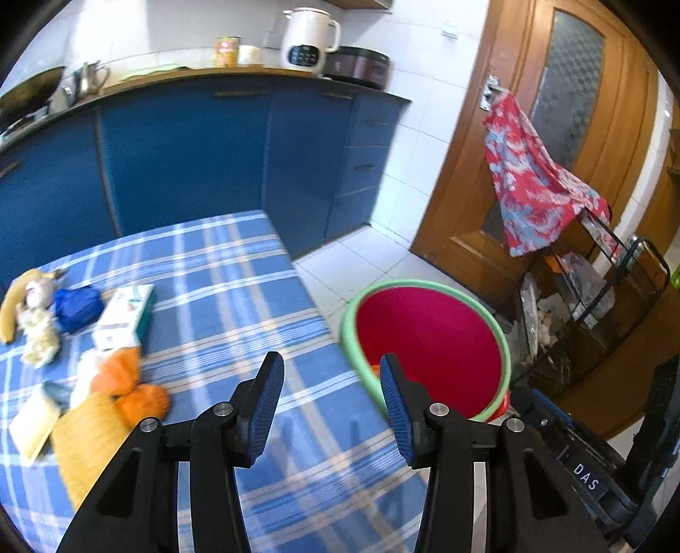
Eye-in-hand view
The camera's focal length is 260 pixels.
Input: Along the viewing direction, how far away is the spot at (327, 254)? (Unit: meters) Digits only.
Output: 1.275
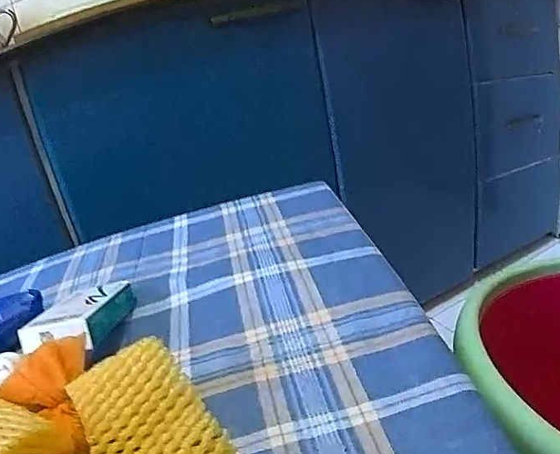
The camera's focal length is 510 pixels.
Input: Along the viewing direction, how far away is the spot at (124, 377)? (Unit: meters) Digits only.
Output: 0.228
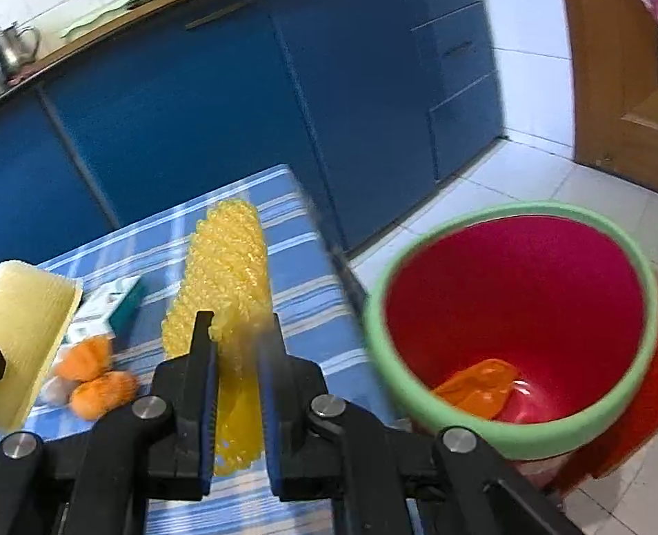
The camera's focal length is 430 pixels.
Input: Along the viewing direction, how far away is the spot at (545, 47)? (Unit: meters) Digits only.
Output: 1.057
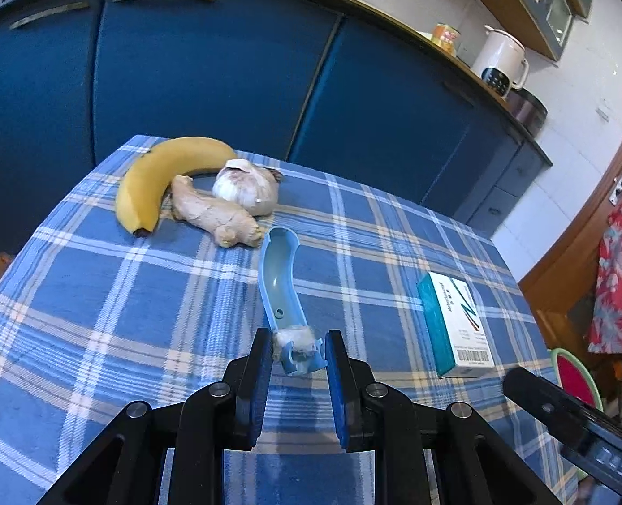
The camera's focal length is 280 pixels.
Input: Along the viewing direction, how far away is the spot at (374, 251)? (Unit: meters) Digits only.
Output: 0.246
